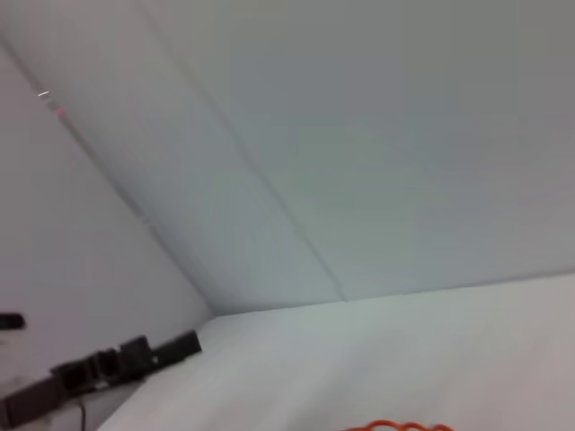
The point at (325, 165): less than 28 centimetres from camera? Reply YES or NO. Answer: NO
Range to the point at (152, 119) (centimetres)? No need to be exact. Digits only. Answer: 73
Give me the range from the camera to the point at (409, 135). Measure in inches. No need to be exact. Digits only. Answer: 19
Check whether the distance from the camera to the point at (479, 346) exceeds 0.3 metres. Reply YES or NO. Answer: YES
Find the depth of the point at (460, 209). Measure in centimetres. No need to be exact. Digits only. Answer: 51
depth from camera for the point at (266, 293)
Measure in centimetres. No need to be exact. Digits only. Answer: 83
